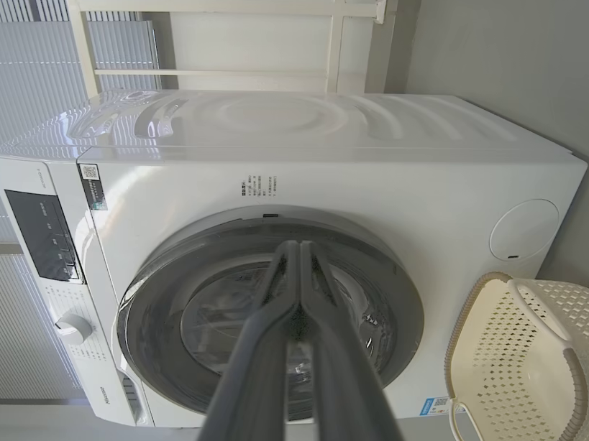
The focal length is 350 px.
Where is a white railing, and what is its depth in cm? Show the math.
Location: (335, 8)
Opposite edges: (69, 16), (383, 16)
Size in pixels = 383 − 69 = 314 px
Physical size ≈ 93.4 cm
Depth = focal length × physical size / size in pixels = 350 × 93.4 / 314 = 104.1 cm
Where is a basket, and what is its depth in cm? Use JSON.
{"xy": [556, 373], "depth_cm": 56.3}
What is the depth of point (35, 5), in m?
1.092
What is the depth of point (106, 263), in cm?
49.9
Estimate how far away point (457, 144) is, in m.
0.507
